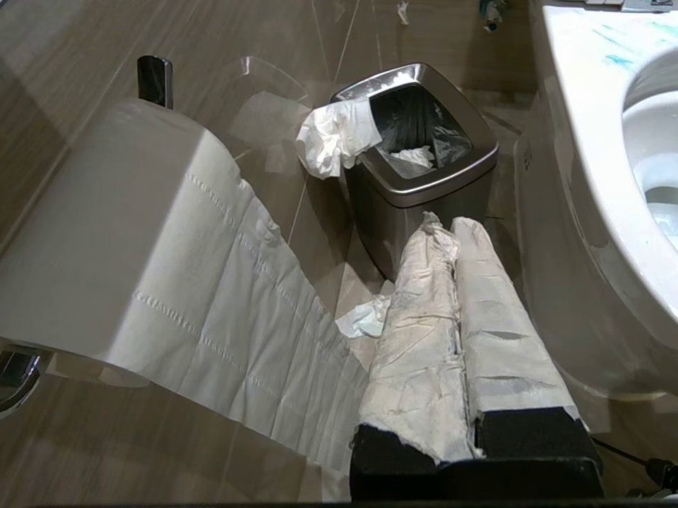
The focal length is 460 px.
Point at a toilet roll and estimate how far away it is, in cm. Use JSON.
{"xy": [146, 283], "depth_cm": 16.1}
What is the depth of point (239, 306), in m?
0.224
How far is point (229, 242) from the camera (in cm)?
21.2
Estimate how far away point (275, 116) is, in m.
0.493
